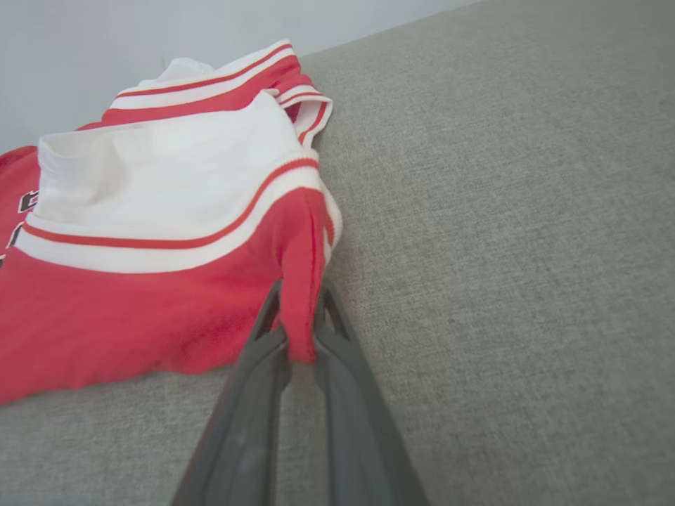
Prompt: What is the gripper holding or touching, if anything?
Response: The edge of a red and white garment

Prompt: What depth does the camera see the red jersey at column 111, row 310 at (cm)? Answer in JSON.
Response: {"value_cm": 12.9}

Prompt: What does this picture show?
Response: A gripper is pinching the edge of a red and white striped garment lying on a grey fabric surface, with a pale wall behind.

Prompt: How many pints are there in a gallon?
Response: There are 8 pints in a gallon.

